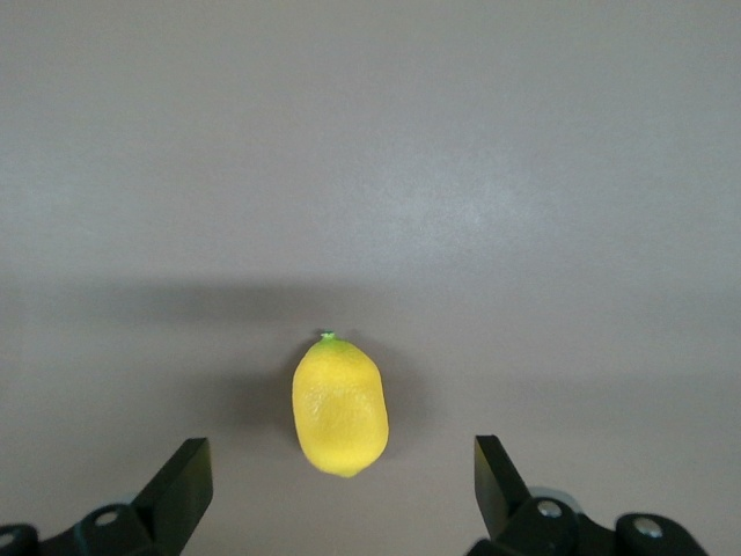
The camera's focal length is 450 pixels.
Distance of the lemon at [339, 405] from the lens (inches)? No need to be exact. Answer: 10
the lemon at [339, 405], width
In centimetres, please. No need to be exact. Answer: 6
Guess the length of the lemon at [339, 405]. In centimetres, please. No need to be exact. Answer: 9
